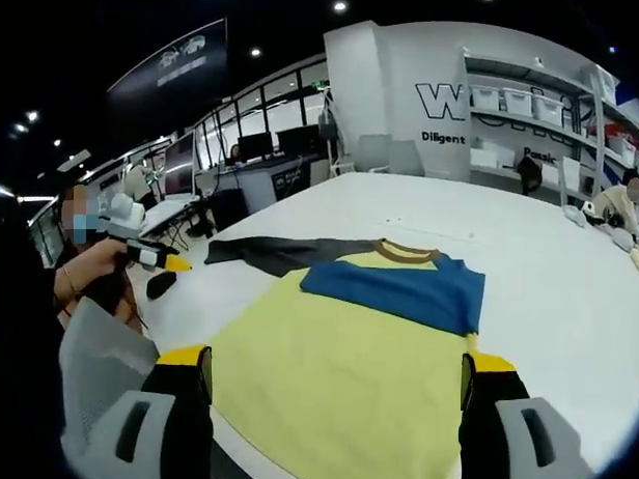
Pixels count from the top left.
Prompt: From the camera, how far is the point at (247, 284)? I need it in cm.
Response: Roughly 40.5 centimetres.

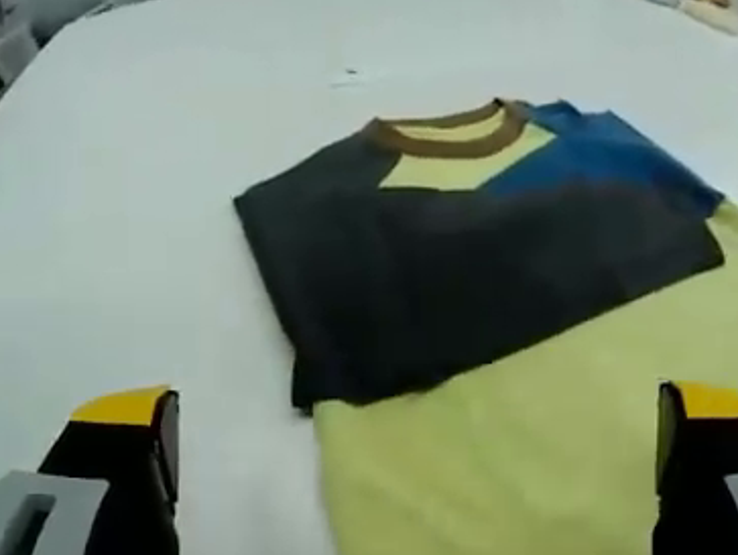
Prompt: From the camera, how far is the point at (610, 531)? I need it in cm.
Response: Roughly 13.8 centimetres.

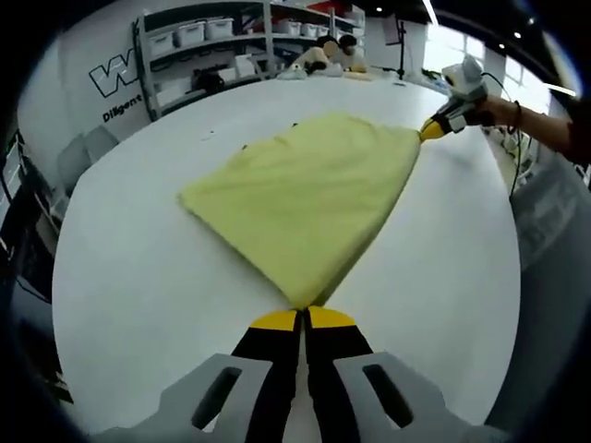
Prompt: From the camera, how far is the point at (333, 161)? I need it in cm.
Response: Roughly 24.1 centimetres.

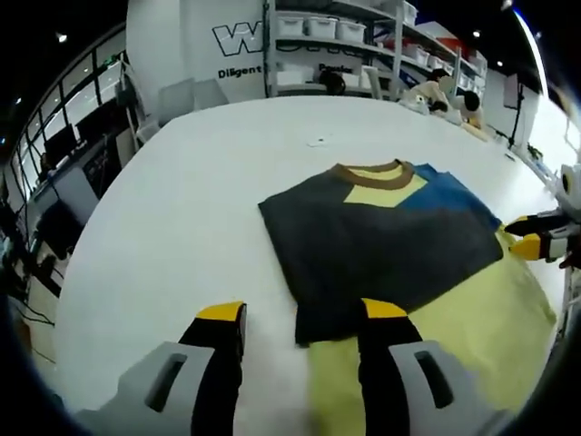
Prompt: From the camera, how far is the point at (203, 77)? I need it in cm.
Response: Roughly 164.4 centimetres.

